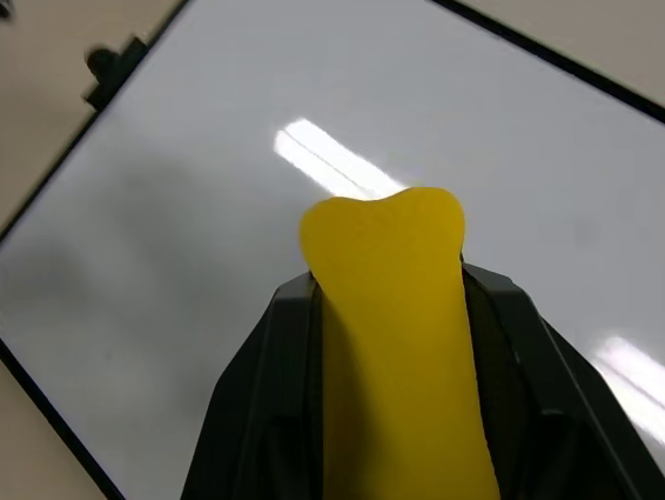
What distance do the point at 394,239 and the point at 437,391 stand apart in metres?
0.03

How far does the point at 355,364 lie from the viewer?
0.09 meters

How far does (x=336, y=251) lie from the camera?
0.09 m

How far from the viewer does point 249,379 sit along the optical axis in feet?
0.22

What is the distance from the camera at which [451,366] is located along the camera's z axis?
8.2 cm

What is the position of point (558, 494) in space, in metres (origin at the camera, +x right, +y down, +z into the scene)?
(0.032, 0.034, 0.064)

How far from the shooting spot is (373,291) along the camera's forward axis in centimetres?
8.9

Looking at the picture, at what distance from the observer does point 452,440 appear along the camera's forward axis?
0.257 ft

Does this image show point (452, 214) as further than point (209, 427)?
Yes

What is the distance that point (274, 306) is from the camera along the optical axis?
81 millimetres

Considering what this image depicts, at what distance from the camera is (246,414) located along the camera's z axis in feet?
0.21

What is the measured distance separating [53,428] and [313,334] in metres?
0.14

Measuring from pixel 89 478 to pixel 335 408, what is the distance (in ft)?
0.41

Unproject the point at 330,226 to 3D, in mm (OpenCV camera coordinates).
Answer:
(0, -5, 95)

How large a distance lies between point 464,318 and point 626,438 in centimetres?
3.1

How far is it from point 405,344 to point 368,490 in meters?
0.03

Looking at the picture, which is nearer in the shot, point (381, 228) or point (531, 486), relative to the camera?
point (531, 486)

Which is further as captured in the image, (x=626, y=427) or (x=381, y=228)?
(x=381, y=228)

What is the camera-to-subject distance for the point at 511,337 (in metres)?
0.07

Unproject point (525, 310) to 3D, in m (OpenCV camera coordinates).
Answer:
(0.033, 0.010, 0.077)

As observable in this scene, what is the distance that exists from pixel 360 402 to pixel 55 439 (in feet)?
0.45
